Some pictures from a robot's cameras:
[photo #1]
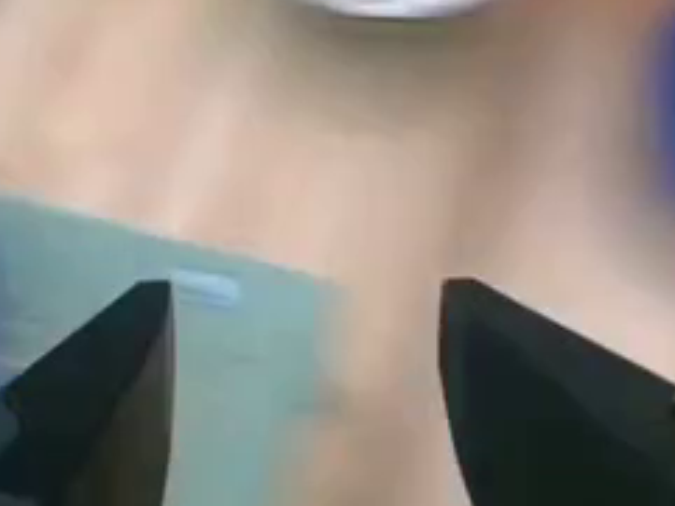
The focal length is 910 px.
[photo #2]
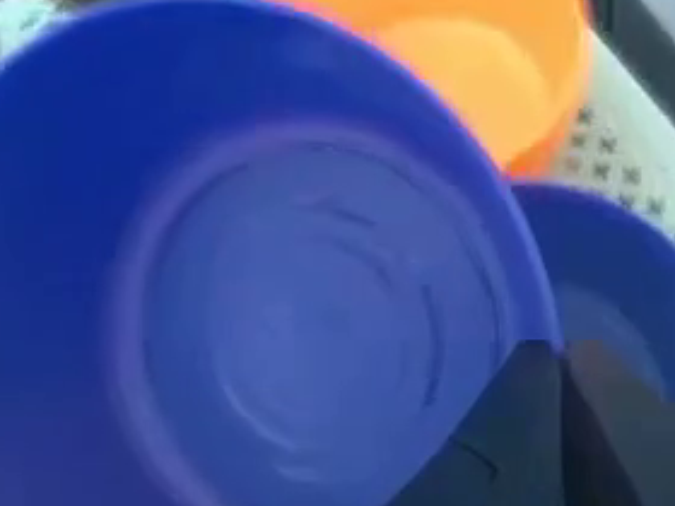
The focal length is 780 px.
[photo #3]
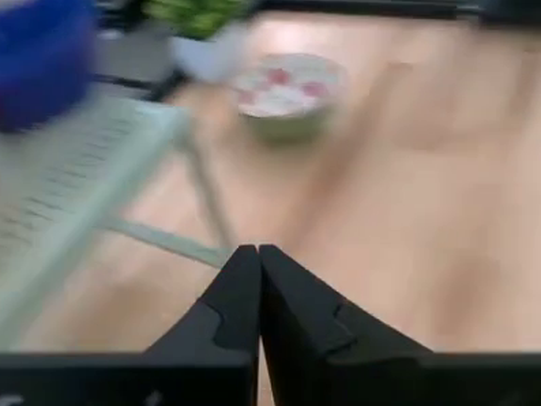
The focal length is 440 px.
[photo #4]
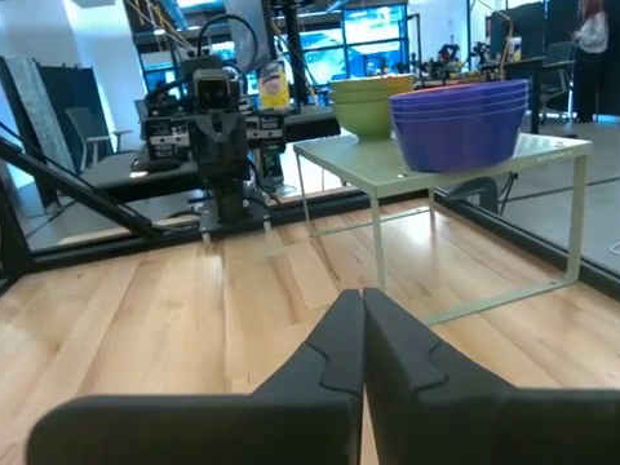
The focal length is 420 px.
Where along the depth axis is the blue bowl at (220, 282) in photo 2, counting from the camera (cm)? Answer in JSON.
{"result_cm": 16.8}
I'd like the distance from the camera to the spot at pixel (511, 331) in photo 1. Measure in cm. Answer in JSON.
{"result_cm": 9.0}
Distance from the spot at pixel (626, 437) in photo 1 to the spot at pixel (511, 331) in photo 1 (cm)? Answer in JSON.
{"result_cm": 2.2}
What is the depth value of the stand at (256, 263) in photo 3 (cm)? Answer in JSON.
{"result_cm": 9.3}
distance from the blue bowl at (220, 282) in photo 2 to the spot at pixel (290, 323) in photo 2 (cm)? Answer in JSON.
{"result_cm": 1.7}
